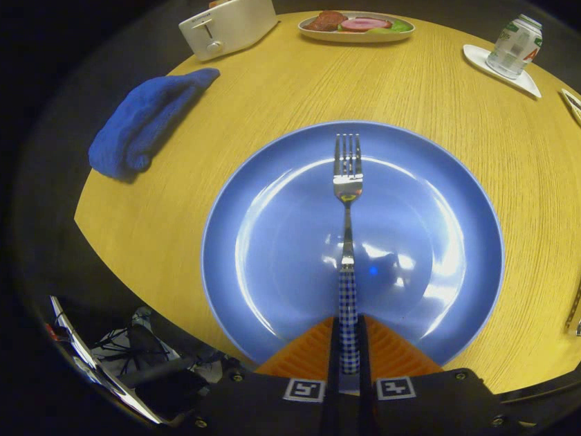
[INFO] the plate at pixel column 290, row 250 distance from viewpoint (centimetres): 15.5
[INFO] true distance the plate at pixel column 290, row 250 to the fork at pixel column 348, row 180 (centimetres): 6.9
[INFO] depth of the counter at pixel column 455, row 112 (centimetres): 15.9
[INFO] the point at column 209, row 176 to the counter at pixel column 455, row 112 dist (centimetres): 25.1
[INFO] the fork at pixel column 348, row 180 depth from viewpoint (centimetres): 15.5
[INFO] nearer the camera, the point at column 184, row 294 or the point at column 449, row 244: point at column 449, row 244
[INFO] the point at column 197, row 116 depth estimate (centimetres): 24.5
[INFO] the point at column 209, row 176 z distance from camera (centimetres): 20.4
